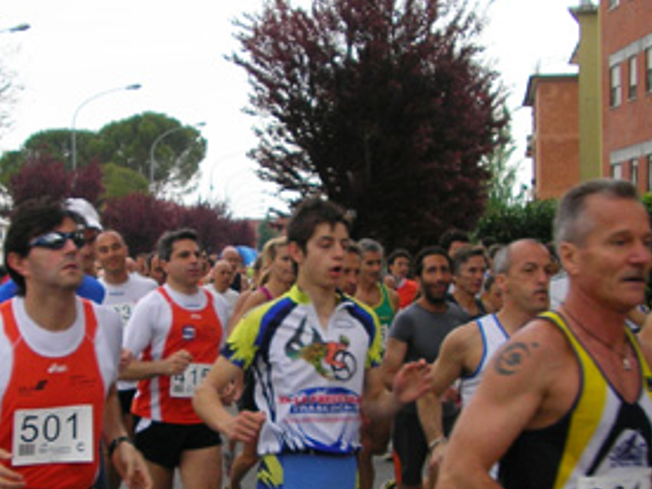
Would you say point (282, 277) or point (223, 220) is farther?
point (223, 220)

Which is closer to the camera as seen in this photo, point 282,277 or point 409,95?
point 282,277

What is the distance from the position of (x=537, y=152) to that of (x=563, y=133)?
4.81ft

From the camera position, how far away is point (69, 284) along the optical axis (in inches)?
183

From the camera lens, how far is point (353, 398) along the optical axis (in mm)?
5431

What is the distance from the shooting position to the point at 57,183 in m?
62.0

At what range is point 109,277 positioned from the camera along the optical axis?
10.2m

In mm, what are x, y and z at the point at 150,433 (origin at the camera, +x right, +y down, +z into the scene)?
(-985, 1059, 7540)

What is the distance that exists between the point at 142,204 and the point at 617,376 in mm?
64155

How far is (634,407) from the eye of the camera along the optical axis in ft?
11.4

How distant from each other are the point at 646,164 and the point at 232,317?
36060 mm

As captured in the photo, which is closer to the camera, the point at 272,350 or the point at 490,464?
the point at 490,464

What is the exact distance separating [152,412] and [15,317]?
9.65 ft

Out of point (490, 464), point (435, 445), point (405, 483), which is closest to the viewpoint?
point (490, 464)

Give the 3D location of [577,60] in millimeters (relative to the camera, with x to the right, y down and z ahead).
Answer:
(10352, -7577, 57988)

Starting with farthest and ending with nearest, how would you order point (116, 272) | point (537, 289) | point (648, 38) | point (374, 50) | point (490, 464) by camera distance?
point (648, 38) > point (374, 50) > point (116, 272) > point (537, 289) > point (490, 464)

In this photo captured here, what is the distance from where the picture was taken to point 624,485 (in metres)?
3.42

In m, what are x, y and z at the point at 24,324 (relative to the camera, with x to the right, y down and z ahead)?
(-1.04, 0.28, 4.64)

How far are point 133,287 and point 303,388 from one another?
5116mm

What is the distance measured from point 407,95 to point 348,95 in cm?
110

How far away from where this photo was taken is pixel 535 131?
217ft

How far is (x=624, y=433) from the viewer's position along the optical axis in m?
3.43

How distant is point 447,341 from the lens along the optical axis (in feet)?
22.5
